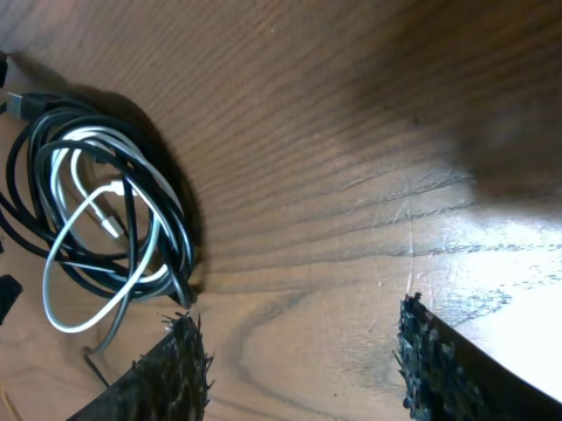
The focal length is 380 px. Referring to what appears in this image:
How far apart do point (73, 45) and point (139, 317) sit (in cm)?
18.6

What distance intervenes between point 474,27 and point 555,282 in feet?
0.251

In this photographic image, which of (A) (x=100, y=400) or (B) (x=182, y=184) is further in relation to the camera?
(B) (x=182, y=184)

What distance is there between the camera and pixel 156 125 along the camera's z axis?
19.3cm

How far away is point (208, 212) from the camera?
19.2cm

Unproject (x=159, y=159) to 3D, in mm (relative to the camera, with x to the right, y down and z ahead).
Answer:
(-61, -26, 191)

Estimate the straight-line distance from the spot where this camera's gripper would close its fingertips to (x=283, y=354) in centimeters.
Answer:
10.9

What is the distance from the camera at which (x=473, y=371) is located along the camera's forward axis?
63 millimetres

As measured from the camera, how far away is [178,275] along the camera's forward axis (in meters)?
0.200

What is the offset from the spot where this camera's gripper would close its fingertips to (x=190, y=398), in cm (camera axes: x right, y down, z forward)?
(-2.3, 1.0, -0.5)

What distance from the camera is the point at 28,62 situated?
247 millimetres

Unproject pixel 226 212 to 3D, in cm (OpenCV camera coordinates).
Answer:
(-2.6, 0.1, 18.4)

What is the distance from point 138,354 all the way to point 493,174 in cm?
29.8

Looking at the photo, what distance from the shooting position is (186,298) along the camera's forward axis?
21.2cm

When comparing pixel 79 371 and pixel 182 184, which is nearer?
pixel 182 184

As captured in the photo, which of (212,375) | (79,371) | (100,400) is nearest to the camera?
(100,400)

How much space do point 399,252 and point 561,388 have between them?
6.5 centimetres

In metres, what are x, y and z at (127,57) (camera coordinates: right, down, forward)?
(-0.076, -0.075, 0.187)

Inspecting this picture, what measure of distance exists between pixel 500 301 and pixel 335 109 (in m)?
0.083

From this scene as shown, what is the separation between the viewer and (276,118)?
0.483ft

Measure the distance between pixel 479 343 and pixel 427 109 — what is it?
8.2 centimetres

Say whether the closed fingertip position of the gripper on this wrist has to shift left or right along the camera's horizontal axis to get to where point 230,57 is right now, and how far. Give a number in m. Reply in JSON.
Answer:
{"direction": "left", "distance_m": 0.022}

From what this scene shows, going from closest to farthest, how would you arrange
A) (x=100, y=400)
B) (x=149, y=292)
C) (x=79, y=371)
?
(x=100, y=400) < (x=149, y=292) < (x=79, y=371)

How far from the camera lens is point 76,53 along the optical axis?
211mm

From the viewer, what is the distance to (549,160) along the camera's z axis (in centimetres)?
9.9

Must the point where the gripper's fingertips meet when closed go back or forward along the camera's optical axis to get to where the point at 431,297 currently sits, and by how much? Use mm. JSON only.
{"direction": "forward", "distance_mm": 40}
